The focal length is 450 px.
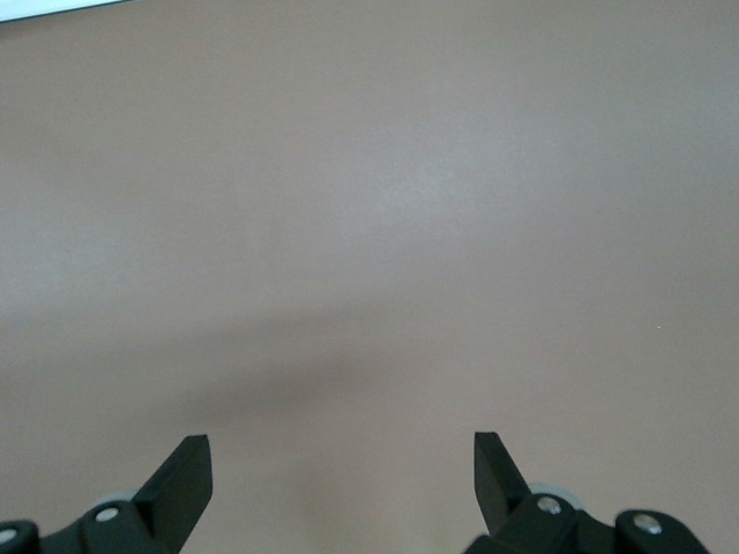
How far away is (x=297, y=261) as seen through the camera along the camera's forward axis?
1.991 feet

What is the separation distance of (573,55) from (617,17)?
0.072 m

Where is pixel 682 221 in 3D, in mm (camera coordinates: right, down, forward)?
(418, -78, 596)

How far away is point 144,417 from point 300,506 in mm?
256

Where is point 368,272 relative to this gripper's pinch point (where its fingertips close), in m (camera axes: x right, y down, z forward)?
(0.006, -0.068, 0.444)

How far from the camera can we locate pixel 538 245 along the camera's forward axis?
23.69 inches

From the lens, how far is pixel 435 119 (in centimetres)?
58.6

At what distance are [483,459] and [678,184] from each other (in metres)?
0.616

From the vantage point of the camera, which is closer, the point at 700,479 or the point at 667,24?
the point at 667,24

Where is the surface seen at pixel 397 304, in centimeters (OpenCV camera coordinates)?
(3.5, 3.5, 61.2)

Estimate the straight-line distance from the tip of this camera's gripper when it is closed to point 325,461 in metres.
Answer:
0.515

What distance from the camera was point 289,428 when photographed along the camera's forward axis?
2.068 feet

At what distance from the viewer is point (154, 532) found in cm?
11.7

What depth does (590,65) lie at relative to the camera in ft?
1.893

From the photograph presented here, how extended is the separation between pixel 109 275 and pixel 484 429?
563mm

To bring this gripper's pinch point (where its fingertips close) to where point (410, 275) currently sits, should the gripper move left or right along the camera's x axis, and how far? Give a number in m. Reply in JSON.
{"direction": "right", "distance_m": 0.062}

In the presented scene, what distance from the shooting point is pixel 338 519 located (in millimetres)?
646

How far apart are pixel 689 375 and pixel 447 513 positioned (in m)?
0.393

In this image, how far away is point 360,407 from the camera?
626mm

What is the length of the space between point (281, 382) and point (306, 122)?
35.5 cm

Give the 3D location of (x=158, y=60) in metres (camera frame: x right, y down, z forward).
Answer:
(-0.280, -0.287, 0.581)

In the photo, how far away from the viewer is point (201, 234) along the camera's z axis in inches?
23.77

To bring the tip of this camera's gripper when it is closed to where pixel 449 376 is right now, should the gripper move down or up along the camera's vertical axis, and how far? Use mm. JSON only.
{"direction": "down", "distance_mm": 76}
